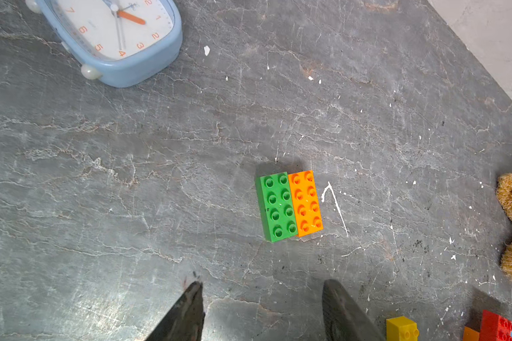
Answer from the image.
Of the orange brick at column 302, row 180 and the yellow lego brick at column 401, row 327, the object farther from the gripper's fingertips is the yellow lego brick.
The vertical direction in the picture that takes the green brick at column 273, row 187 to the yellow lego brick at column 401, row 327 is down.
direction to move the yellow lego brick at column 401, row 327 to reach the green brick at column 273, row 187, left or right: left
